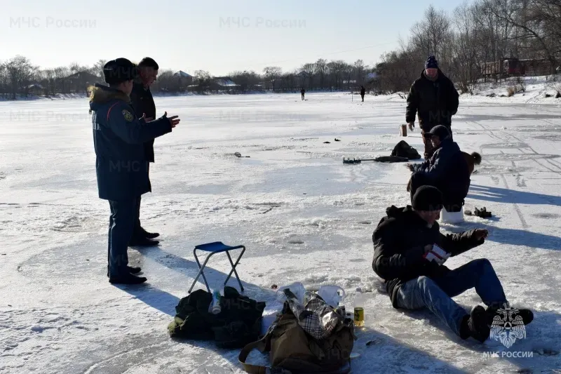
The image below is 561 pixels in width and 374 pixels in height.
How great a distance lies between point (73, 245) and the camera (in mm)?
6234

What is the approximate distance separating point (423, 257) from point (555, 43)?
171ft

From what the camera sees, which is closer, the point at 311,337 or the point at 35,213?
the point at 311,337

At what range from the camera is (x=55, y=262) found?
223 inches

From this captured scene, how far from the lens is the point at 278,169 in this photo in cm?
1137

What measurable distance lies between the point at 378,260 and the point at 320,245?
1.84 meters

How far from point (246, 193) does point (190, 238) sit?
2.66 metres

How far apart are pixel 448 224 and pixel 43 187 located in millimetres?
6800

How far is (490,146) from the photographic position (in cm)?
1389

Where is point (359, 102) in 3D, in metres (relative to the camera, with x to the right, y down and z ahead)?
(7.02, -7.49, 51.91)

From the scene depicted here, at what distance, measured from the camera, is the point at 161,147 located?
1673cm

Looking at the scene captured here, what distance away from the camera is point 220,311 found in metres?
3.96

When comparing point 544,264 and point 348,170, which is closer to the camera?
point 544,264

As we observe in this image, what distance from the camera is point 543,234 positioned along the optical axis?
20.3ft

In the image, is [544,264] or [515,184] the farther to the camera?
[515,184]

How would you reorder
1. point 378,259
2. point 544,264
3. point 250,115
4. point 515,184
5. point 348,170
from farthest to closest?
point 250,115, point 348,170, point 515,184, point 544,264, point 378,259

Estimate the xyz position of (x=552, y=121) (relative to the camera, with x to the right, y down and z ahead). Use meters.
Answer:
(9.67, -2.32, 20.75)

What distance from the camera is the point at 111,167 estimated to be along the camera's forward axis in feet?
16.1

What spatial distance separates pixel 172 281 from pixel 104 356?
1.47 m

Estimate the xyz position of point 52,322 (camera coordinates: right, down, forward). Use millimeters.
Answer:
(-1646, 976, 4203)

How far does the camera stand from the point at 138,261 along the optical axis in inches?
225

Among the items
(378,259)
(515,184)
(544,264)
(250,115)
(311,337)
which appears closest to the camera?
(311,337)

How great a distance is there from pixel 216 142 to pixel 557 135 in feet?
31.1
